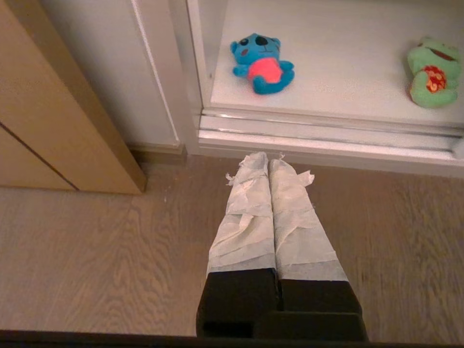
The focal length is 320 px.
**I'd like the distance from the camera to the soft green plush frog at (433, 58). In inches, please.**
approximately 29.9 inches

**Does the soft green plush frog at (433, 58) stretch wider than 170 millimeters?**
no

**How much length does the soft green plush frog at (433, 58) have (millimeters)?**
approximately 174 millimeters

